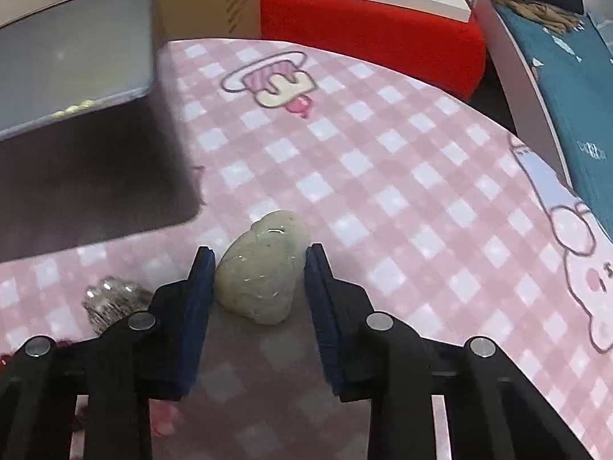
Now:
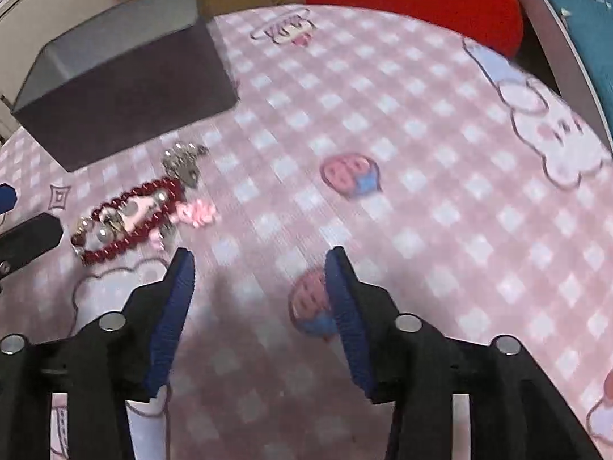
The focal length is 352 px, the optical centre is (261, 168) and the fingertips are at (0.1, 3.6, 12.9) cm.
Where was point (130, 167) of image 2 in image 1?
[35, 294]
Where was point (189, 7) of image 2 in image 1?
[141, 29]
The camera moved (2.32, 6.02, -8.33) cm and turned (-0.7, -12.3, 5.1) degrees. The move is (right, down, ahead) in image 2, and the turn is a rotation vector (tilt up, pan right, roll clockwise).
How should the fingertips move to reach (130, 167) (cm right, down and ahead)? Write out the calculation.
Same point in image 1: (35, 294)
Lens distortion: too large to triangulate
Estimated depth ≈ 22.3 cm
Right of the camera ≈ -8.7 cm
Down from the camera ≈ -0.1 cm
From the fingertips = (right, down, depth) - fingertips = (-8.7, -0.1, 22.3) - (0.1, 3.6, 12.9) = (-8.8, -3.7, 9.4) cm
Would the fingertips close on that exact spot? no
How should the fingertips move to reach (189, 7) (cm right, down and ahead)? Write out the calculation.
Same point in image 1: (141, 29)
Lens distortion: too large to triangulate
Estimated depth ≈ 25.6 cm
Right of the camera ≈ -5.8 cm
Down from the camera ≈ -12.8 cm
From the fingertips = (right, down, depth) - fingertips = (-5.8, -12.8, 25.6) - (0.1, 3.6, 12.9) = (-5.9, -16.4, 12.7) cm
Would the fingertips close on that exact spot? no
